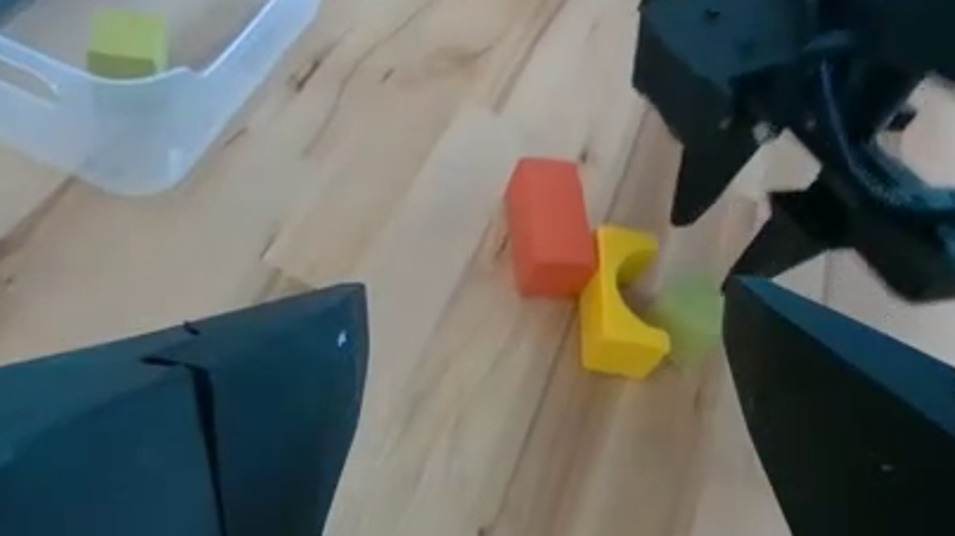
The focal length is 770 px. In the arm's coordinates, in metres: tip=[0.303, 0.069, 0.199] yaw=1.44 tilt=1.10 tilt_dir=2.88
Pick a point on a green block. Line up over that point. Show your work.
Green block: pixel (129, 43)
Where the gripper would land: below the picture
Error right in the picture ≈ -0.133 m
Error up in the picture ≈ 0.222 m
Picture right, in the arm's axes = (cos(yaw), sin(yaw)) = (cos(1.44), sin(1.44)) = (0.130, 0.991)
Picture up, in the arm's axes = (-sin(yaw), cos(yaw)) = (-0.991, 0.130)
Move = error right × picture right + error up × picture up = -0.133 × (0.130, 0.991) + 0.222 × (-0.991, 0.130) = (-0.237, -0.103) m
Target = tip + move = (0.303, 0.069) + (-0.237, -0.103) = (0.066, -0.034) m
Length of the move = √((-0.237)² + (-0.103)²) = 0.258 m
Lined up already (within 0.02 m)? 0.258 ≥ 0.02, so no
